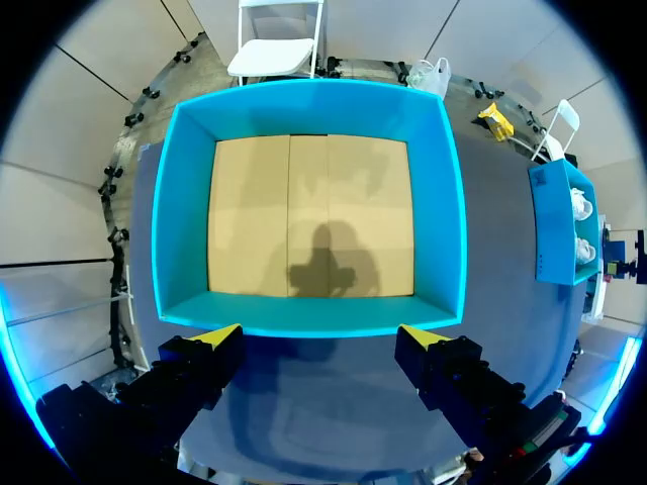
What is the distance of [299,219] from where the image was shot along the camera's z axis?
0.339 metres

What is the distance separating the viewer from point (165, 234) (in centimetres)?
22.2

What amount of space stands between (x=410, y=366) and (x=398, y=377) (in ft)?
1.141

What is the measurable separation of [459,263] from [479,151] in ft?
1.090

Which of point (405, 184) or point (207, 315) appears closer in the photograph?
point (207, 315)

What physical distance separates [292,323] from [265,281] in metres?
0.131

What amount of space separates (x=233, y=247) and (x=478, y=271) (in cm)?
46.7

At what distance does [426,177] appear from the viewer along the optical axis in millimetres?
285

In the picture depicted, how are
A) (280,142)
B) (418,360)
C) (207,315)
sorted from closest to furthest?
(418,360) < (207,315) < (280,142)

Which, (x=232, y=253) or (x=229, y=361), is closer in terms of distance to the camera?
(x=229, y=361)

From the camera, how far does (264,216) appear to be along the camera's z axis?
338mm

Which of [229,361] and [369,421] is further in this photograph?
[369,421]

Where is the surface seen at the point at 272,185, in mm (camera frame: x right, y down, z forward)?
(-81, -102, 338)

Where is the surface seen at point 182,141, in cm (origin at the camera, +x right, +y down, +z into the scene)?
(-20.2, -15.3, 23.4)

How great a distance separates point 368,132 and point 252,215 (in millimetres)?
243

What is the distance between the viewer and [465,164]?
344 mm

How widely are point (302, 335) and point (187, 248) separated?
0.215 m

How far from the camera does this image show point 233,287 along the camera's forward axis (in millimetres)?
338

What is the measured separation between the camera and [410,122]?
0.274 meters

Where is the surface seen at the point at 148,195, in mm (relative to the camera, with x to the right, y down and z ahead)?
(-378, -113, 342)

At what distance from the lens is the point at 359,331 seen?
20.3cm

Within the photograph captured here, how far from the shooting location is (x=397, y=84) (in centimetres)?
113.8

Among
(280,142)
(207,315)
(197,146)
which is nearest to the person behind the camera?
(207,315)
